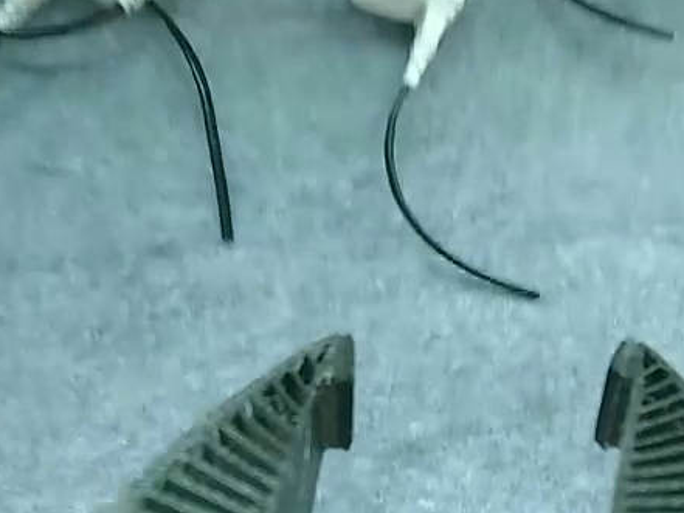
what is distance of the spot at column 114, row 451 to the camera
roughly 31 centimetres
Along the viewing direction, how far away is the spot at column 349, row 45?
roughly 33 centimetres
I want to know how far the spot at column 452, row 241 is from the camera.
roughly 31 centimetres
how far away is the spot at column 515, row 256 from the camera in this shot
roughly 30 centimetres
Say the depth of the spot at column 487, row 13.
roughly 33 centimetres
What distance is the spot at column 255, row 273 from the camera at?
roughly 32 centimetres
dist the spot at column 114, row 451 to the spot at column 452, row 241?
roughly 17 centimetres
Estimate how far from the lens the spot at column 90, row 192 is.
roughly 33 centimetres
